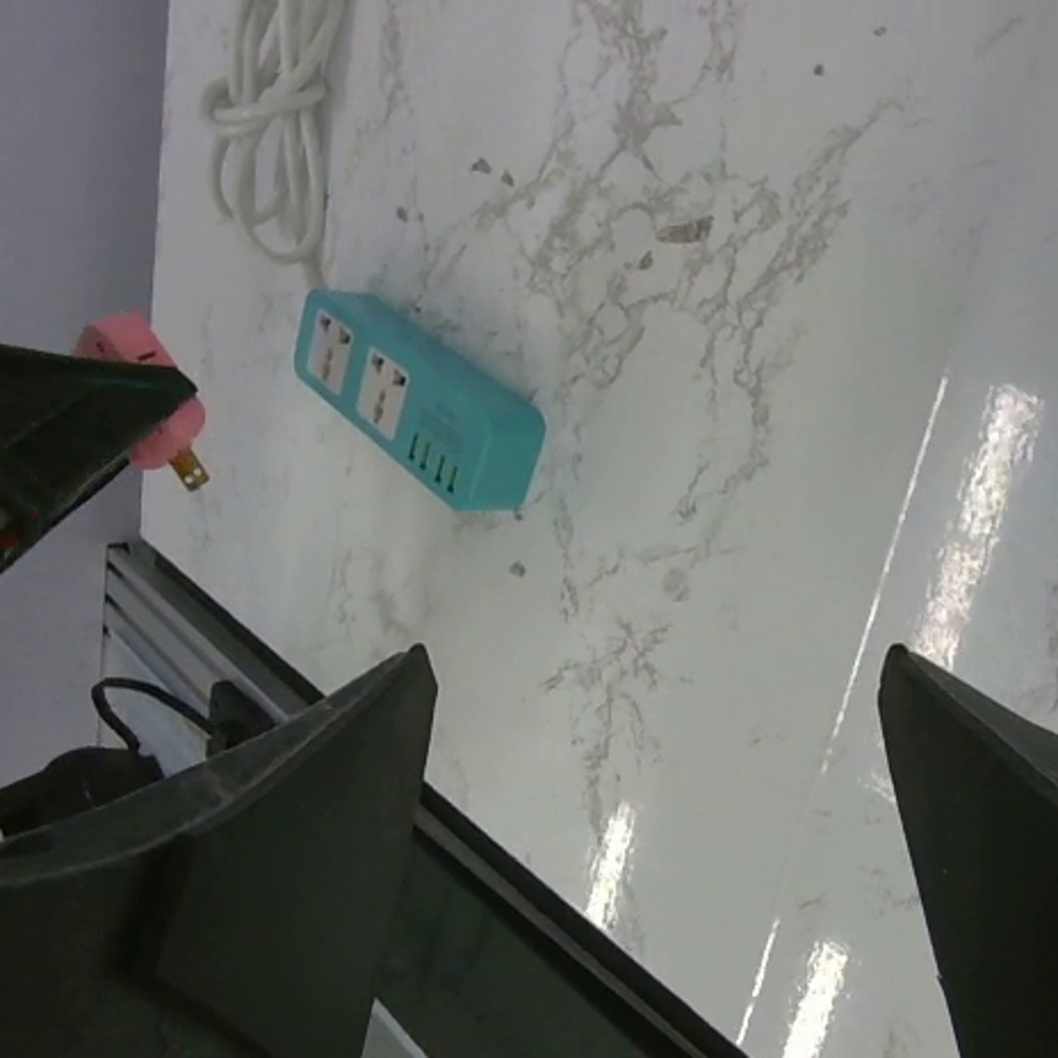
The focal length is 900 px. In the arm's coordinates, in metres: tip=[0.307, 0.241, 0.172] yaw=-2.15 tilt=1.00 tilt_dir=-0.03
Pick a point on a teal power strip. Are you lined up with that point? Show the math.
Teal power strip: pixel (434, 411)
Spot straight below the gripper: (990, 588)
Offset right in the picture ≈ -0.232 m
Offset up in the picture ≈ 0.066 m
Picture right, in the arm's axes = (cos(yaw), sin(yaw)) = (cos(-2.15), sin(-2.15)) = (-0.547, -0.837)
Picture up, in the arm's axes = (-sin(yaw), cos(yaw)) = (0.837, -0.547)
Move = offset right × picture right + offset up × picture up = -0.232 × (-0.547, -0.837) + 0.066 × (0.837, -0.547) = (0.182, 0.158) m
Target = tip + move = (0.307, 0.241) + (0.182, 0.158) = (0.489, 0.399) m
Distance to move = √(0.182² + 0.158²) = 0.241 m
Lined up (within 0.02 m)? 0.241 ≥ 0.02, so no
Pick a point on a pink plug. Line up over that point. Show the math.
Pink plug: pixel (119, 336)
Spot straight below the gripper: (990, 588)
Offset right in the picture ≈ -0.300 m
Offset up in the picture ≈ 0.094 m
Picture right, in the arm's axes = (cos(yaw), sin(yaw)) = (cos(-2.15), sin(-2.15)) = (-0.547, -0.837)
Picture up, in the arm's axes = (-sin(yaw), cos(yaw)) = (0.837, -0.547)
Move = offset right × picture right + offset up × picture up = -0.300 × (-0.547, -0.837) + 0.094 × (0.837, -0.547) = (0.243, 0.200) m
Target = tip + move = (0.307, 0.241) + (0.243, 0.200) = (0.550, 0.441) m
Distance to move = √(0.243² + 0.200²) = 0.315 m
Already lined up (within 0.02 m)? 0.315 ≥ 0.02, so no
